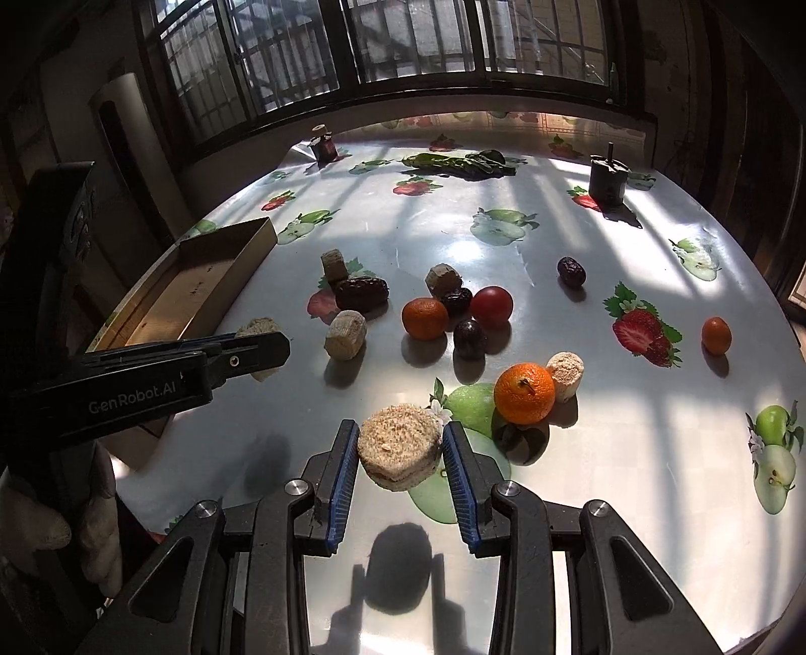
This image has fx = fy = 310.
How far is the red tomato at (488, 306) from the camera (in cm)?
21.4
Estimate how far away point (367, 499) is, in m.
0.155
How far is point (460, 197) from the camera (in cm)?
36.8
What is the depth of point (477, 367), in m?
0.199
